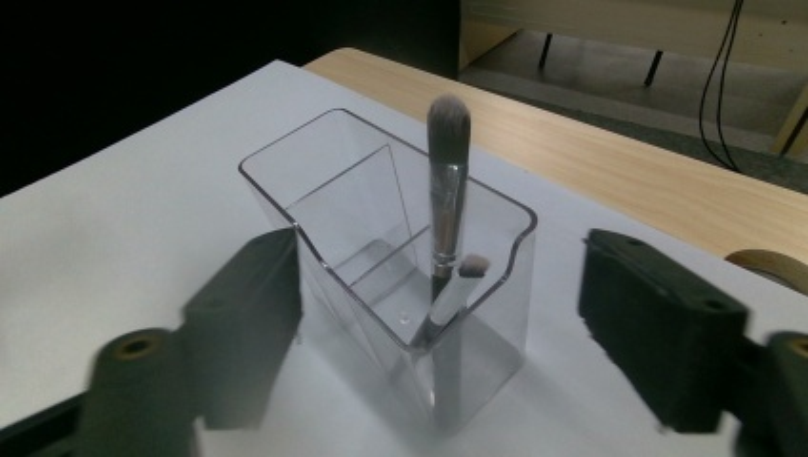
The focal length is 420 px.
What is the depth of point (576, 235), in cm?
25.3
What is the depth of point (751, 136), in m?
1.22
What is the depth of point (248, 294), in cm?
6.9
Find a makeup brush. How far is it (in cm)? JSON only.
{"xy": [446, 119], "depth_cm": 15.0}
